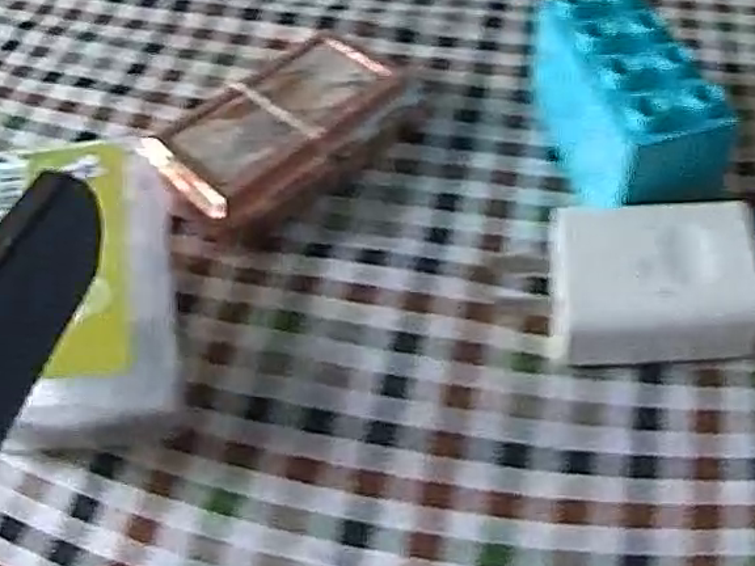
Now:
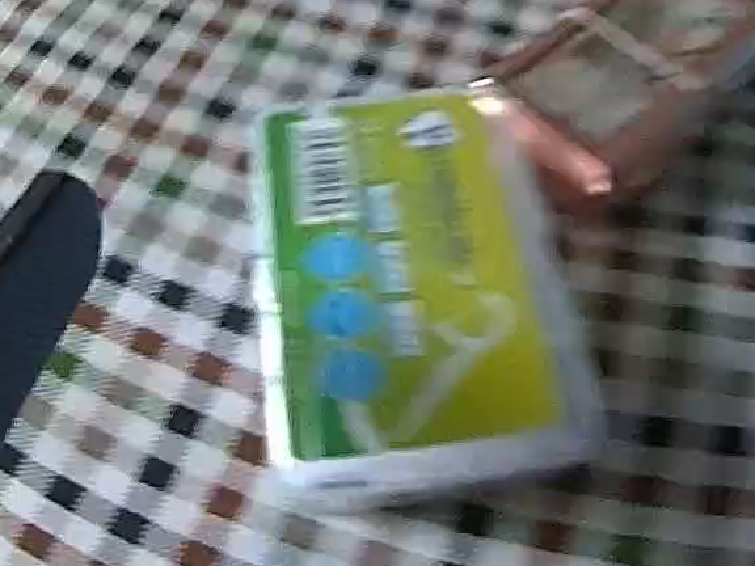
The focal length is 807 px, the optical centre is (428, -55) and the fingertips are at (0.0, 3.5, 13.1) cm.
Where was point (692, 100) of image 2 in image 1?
[314, 147]
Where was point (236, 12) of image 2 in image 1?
[1, 100]
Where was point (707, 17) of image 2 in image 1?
[344, 82]
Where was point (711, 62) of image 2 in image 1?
[337, 116]
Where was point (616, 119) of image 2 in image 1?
[242, 163]
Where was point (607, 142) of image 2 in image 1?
[229, 180]
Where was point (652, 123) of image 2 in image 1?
[272, 166]
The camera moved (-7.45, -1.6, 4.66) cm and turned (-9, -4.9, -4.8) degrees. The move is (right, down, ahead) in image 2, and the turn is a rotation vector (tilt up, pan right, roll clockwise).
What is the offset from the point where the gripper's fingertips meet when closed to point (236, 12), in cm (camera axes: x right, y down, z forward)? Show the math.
Same point in image 1: (1, 100)
Lens distortion: too large to triangulate
Estimated depth ≈ 21.4 cm
Right of the camera = (x - centre x) × depth / focal length = (236 - 428) × 21.4 / 807 = -5.1 cm
Down from the camera = (y - centre y) × depth / focal length = (12 - (-55)) × 21.4 / 807 = 1.8 cm
From the fingertips = (right, down, depth) - fingertips = (-5.1, 1.8, 21.4) - (0.0, 3.5, 13.1) = (-5.1, -1.7, 8.3) cm
Is that point where the fingertips would close? no
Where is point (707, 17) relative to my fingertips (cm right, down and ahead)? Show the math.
Same point in image 1: (344, 82)
Lens distortion: small
Without the rotation = (344, 82) rotated by (9, 4.9, 4.8) degrees = (408, -51)
Shift in x = 408 - 707 = -299 px
Pixels from centre = 408 - 428 = -20 px
Depth = (focal length × move right - pixels from centre × move ahead) / shift = (807 × (-7.45) - (-20) × 4.66) / (-299) = (-6012.15 - (-93.2)) / (-299) = -5918.95 / (-299) = 19.8 cm
Right of the camera ≈ 7.2 cm
Down from the camera ≈ 1.9 cm
From the fingertips = (right, down, depth) - fingertips = (7.2, 1.9, 19.8) - (0.0, 3.5, 13.1) = (7.2, -1.6, 6.7) cm
Is that point where the fingertips would close? no
